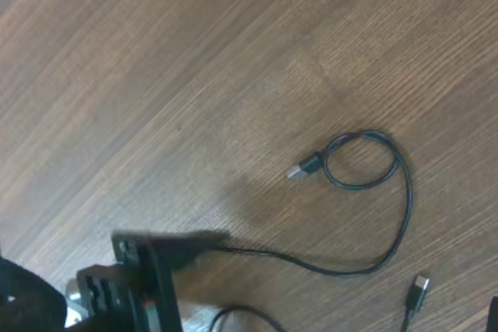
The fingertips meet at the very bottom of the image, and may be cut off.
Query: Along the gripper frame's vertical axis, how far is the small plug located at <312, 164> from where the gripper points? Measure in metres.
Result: 0.081 down
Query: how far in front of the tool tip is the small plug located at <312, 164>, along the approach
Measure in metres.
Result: 0.236
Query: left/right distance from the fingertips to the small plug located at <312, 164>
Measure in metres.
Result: 0.026 to the right
